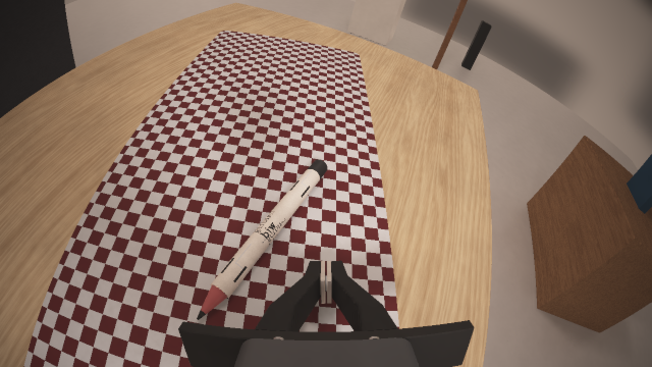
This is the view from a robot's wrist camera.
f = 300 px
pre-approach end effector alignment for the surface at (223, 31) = left by 15.7 centimeters, up by 23.1 centimeters
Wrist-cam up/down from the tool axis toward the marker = up
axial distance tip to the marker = 0.6 centimeters
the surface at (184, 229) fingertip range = 9.2 centimeters
